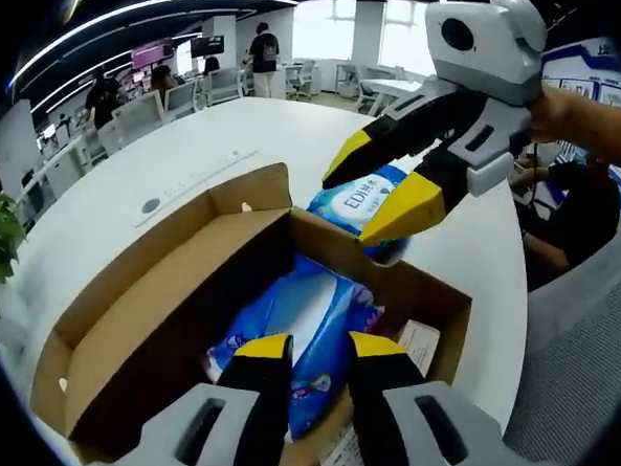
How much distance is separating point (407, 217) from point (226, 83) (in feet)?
10.867

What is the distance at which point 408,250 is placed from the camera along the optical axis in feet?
0.843

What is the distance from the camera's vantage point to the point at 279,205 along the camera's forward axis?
0.184m

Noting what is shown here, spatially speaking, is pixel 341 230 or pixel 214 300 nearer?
pixel 214 300

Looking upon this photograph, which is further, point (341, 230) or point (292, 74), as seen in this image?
point (292, 74)

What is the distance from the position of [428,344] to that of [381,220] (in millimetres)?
90

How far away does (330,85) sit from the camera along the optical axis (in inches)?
164.63

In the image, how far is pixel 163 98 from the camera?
1555 millimetres

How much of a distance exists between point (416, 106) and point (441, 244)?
20.9 cm

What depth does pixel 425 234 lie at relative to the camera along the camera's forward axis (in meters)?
0.278

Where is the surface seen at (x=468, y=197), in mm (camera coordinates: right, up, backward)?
(308, 72, -350)

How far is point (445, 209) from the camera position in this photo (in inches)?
3.77

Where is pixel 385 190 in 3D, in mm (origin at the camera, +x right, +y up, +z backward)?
(102, 59, -285)

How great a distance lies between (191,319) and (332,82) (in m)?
5.290

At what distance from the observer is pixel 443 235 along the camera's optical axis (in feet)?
0.910

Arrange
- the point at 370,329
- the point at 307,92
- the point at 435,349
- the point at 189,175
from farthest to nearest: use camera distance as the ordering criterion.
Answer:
the point at 307,92 > the point at 189,175 > the point at 370,329 > the point at 435,349

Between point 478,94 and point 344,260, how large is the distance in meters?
0.154

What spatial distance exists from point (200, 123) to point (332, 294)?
76.5 cm

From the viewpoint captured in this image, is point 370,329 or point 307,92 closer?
point 370,329

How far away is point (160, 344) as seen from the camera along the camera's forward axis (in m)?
0.101

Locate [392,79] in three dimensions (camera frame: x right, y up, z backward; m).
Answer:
(1.514, 2.953, -3.269)

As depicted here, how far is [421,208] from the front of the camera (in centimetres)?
9.4

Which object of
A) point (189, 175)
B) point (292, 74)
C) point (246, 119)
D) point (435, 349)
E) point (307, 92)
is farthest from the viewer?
point (307, 92)
